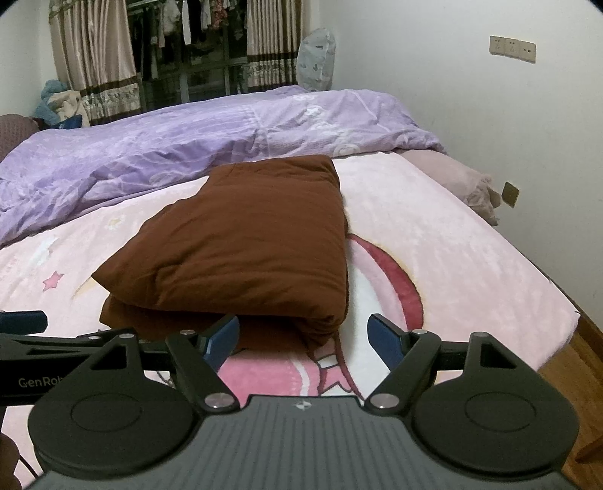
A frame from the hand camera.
**If I drew a straight line from the spot at pixel <469, 278> to the spot at pixel <409, 325>, how long would it be? In cm, please. Format: JSON**
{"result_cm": 13.4}

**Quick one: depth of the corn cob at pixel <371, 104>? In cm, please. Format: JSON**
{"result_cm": null}

